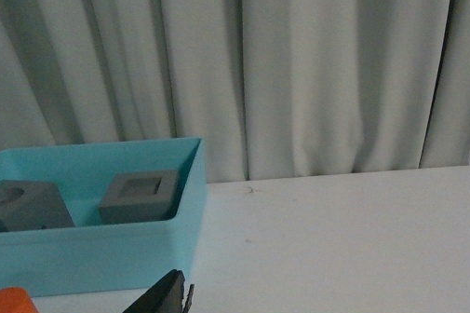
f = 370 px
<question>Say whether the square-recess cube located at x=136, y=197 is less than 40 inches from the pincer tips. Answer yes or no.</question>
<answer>yes</answer>
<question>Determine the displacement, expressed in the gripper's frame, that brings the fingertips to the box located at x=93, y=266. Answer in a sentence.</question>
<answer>Using the gripper's own axes, the move from the fingertips to the box located at x=93, y=266 is 9.4 inches left, 8.9 inches down and 10.0 inches forward.</answer>
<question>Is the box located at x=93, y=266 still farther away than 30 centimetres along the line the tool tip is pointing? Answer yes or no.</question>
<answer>no</answer>
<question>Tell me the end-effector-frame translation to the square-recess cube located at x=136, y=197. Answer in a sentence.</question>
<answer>The TCP reaches the square-recess cube located at x=136, y=197 after a tool-frame translation of 8.3 inches left, 7.2 inches down and 13.4 inches forward.</answer>
